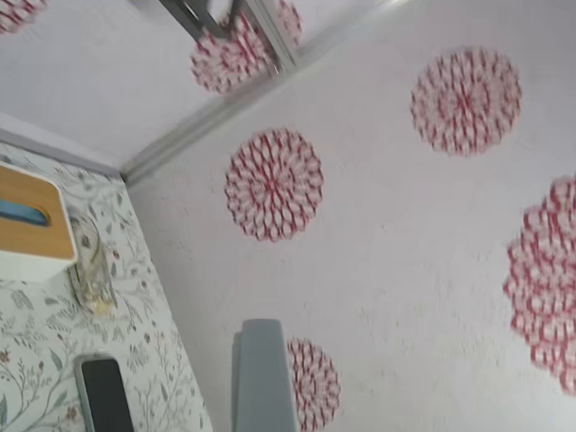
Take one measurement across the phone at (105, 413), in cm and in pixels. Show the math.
Actual size ≈ 6.1 cm
Opposite edges: (85, 418), (129, 409)
Size in pixels = √((129 − 85)² + (418 − 409)²) = 45 px
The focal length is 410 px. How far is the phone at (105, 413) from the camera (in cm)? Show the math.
Depth = focal length × actual size / size in pixels = 410 × 6.1 / 45 = 55.6 cm
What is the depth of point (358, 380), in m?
0.760
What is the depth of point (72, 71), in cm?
59.7
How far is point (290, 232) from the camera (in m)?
0.810
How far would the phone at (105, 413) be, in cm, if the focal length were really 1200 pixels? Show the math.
Depth = focal length × actual size / size in pixels = 1200 × 6.1 / 45 = 162.7 cm
